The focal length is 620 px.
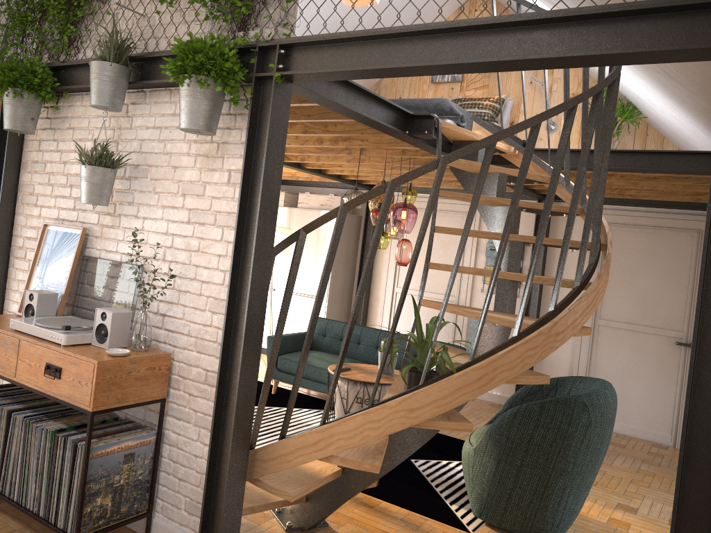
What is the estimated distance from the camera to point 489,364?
9.05 feet

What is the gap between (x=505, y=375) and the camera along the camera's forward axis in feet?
9.12

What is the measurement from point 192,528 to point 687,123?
4185mm

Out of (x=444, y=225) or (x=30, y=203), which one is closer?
(x=30, y=203)

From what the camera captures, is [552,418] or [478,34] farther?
[552,418]

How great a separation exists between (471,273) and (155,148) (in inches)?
75.5

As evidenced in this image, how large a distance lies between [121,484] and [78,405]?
0.47 meters

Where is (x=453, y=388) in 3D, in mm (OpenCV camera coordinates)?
(436, 656, 2729)

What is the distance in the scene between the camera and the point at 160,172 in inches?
131

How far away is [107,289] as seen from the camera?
346 cm

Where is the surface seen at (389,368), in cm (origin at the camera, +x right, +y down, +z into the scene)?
(28, 103, 495)

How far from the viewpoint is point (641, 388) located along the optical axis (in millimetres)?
6266

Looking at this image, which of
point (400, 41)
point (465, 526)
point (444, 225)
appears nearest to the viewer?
point (400, 41)

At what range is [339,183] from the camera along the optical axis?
27.3 feet

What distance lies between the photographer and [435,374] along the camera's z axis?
9.66ft

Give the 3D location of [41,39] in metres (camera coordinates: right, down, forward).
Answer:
(-1.99, -1.27, 3.89)

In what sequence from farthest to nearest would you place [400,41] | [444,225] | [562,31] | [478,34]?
[444,225] → [400,41] → [478,34] → [562,31]

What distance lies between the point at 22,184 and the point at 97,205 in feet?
2.71

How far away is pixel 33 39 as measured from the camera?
3817 millimetres

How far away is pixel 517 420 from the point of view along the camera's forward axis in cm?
357

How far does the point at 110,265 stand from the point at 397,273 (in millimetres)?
4781

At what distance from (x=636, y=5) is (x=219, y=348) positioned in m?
2.28

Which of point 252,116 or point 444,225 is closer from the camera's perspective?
point 252,116
